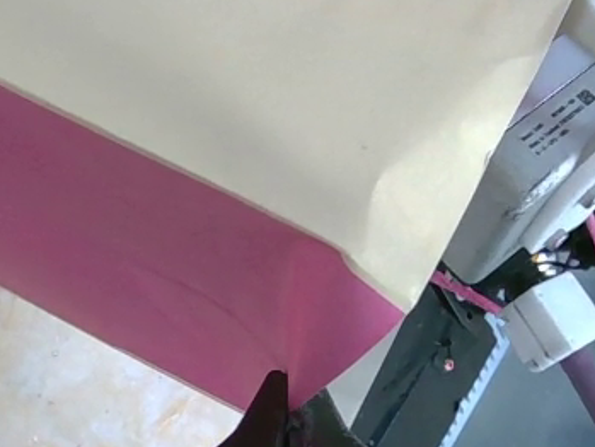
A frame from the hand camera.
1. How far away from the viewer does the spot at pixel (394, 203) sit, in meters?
0.099
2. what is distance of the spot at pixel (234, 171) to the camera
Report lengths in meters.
0.101
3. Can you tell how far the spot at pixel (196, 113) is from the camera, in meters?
0.103
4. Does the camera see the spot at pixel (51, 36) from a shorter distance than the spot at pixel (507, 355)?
yes
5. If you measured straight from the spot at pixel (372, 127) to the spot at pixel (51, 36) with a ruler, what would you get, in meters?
0.047
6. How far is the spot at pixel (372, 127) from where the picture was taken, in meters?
0.102
